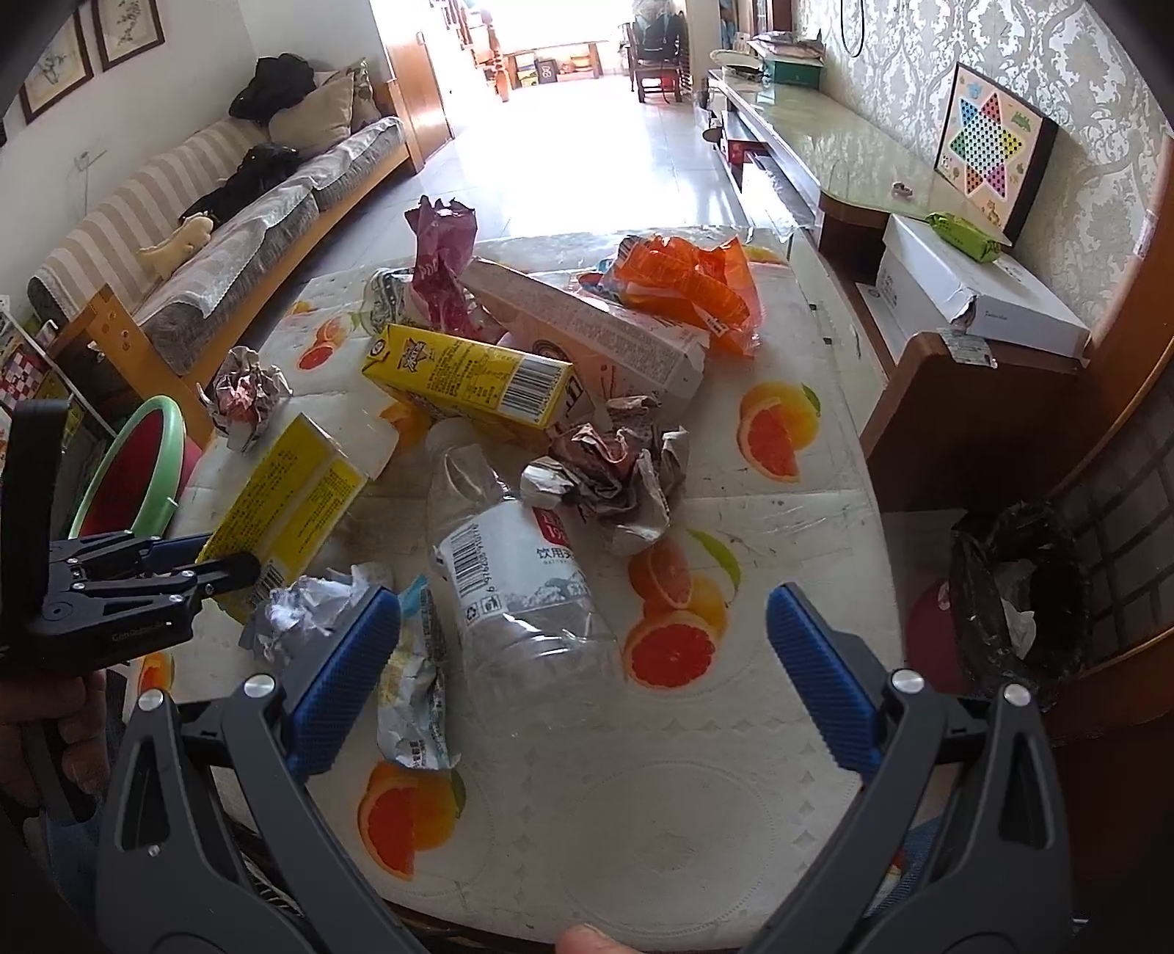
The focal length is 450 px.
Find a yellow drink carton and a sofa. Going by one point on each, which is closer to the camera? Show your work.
Yellow drink carton: at (470, 379), depth: about 22.0 cm
Sofa: at (232, 245), depth: about 93.0 cm
Comparison: 22.0 < 93.0
Answer: yellow drink carton
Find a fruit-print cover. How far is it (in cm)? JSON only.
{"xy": [734, 734], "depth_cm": 16.3}
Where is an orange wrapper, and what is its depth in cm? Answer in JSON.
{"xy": [690, 287], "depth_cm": 26.1}
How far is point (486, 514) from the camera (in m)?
0.185
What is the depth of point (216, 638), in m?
0.210
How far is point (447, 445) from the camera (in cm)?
23.4
